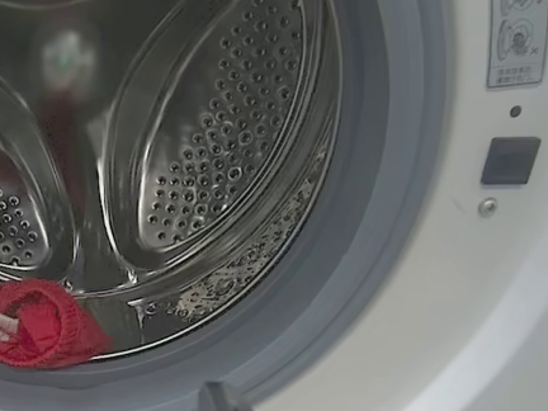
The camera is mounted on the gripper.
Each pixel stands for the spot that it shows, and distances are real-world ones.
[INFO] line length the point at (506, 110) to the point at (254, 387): 17.2 centimeters
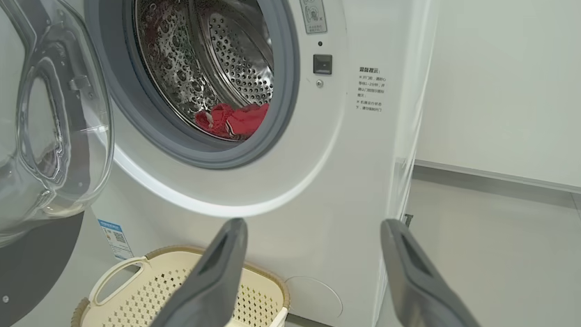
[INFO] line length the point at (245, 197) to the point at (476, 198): 81.6 centimeters
